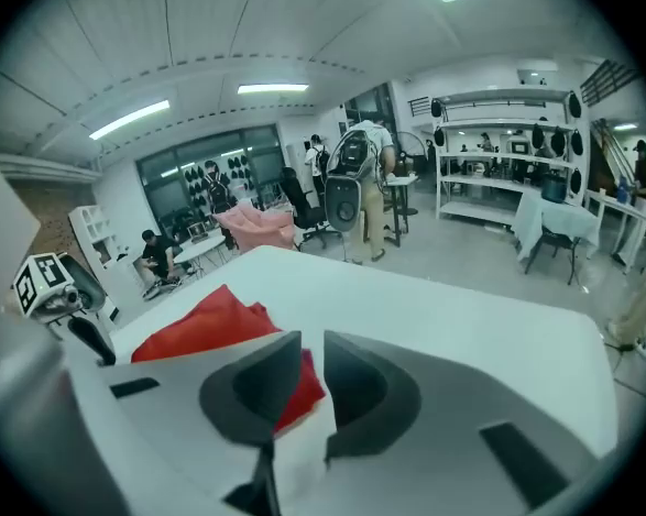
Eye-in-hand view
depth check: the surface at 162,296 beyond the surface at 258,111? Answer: nope
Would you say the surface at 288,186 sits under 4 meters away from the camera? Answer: yep
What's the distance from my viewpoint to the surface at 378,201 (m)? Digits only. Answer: 1.47
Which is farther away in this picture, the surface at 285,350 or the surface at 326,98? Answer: surface at 326,98
